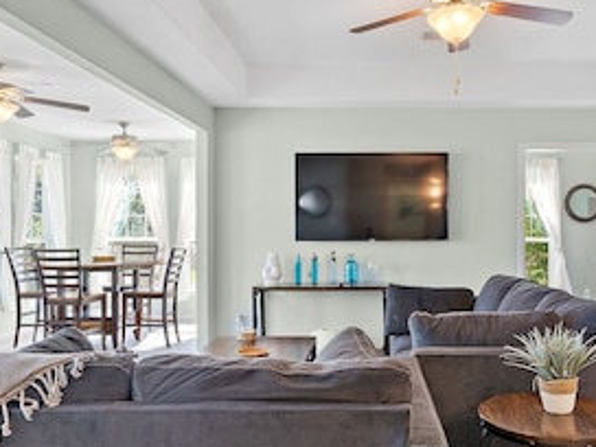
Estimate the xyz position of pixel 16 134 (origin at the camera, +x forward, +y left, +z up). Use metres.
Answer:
(7.90, 3.17, 1.02)

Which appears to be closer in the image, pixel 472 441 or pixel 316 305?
pixel 472 441

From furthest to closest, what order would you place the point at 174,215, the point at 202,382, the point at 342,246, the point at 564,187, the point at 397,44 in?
the point at 174,215 → the point at 564,187 → the point at 342,246 → the point at 397,44 → the point at 202,382

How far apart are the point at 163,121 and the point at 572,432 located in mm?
5890

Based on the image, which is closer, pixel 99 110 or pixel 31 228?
pixel 99 110

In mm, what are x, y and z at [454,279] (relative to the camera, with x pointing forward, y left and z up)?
(6186, -1544, -545)

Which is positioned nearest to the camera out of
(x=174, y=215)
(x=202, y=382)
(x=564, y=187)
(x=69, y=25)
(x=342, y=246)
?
(x=202, y=382)

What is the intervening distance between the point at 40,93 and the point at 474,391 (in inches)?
192

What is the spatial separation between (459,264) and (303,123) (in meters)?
2.03

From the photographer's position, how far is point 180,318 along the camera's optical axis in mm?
8802

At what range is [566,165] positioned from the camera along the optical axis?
752cm

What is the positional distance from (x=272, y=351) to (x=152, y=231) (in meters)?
5.28

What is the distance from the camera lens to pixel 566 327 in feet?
9.29

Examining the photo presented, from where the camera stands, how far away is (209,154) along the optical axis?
6353 millimetres

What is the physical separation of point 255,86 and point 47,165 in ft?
12.1

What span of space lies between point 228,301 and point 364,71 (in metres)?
2.54

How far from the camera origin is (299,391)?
1730mm

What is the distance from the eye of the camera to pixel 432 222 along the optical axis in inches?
241

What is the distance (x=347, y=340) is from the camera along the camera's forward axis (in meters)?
2.35

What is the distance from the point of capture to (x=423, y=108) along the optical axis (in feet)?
20.3

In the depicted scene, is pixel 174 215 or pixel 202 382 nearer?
pixel 202 382

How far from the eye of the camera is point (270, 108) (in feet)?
20.8

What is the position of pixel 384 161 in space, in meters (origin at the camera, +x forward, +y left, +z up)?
(6.19, -0.86, 0.60)
